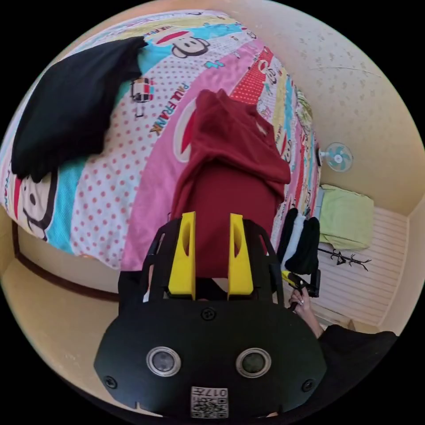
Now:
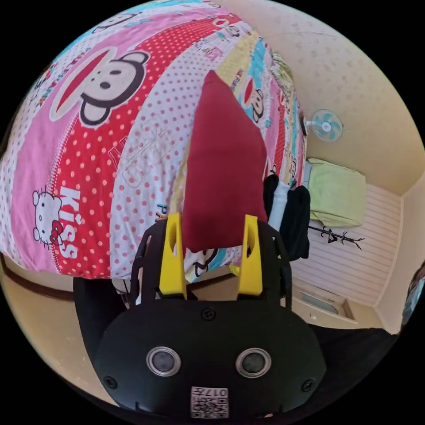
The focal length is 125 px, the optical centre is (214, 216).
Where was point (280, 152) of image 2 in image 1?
[299, 188]
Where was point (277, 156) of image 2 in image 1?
[297, 192]
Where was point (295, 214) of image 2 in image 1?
[308, 240]
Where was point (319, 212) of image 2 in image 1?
[330, 236]
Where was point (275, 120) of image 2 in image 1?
[298, 162]
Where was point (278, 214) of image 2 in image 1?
[295, 239]
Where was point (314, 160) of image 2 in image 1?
[327, 186]
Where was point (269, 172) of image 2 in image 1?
[291, 205]
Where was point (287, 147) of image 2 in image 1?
[305, 182]
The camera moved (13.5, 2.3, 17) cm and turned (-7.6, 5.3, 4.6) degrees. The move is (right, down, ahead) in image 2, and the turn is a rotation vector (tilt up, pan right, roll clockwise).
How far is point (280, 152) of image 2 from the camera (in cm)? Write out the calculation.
In image 1: (299, 188)
Lens distortion: too large to triangulate
Estimated depth ≈ 60.8 cm
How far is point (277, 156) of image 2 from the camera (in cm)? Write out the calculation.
In image 1: (297, 192)
Lens distortion: too large to triangulate
Estimated depth ≈ 59.1 cm
